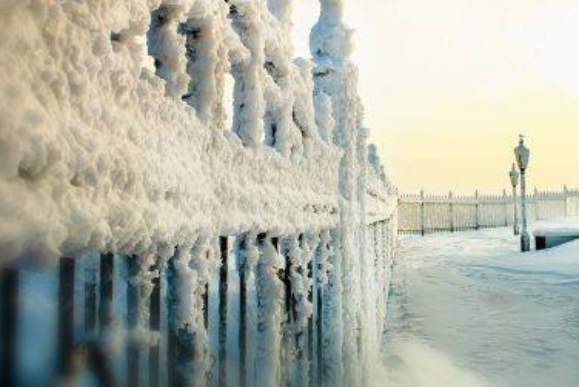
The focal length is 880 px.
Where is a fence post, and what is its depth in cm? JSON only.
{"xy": [65, 313], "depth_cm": 125.9}
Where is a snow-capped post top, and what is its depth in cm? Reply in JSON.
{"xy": [331, 26], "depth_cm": 261.2}
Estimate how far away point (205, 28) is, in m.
1.55
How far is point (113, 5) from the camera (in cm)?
130.8
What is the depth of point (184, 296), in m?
1.44
